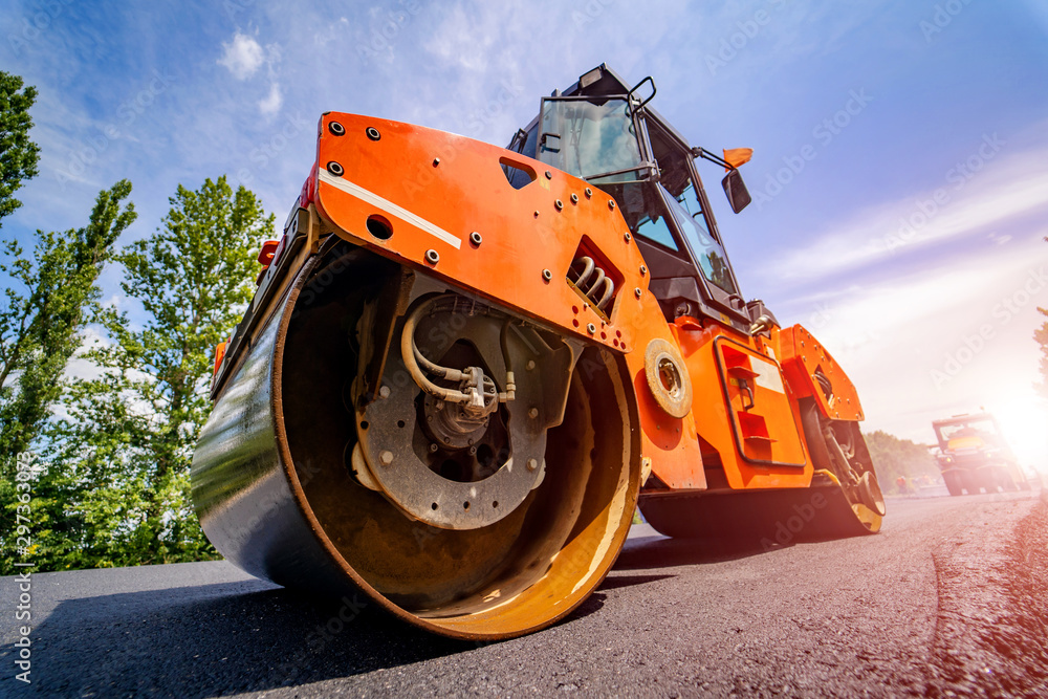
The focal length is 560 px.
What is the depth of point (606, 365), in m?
2.022
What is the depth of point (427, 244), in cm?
146.5
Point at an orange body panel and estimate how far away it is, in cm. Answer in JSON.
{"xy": [506, 250], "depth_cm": 166.3}
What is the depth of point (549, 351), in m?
2.004
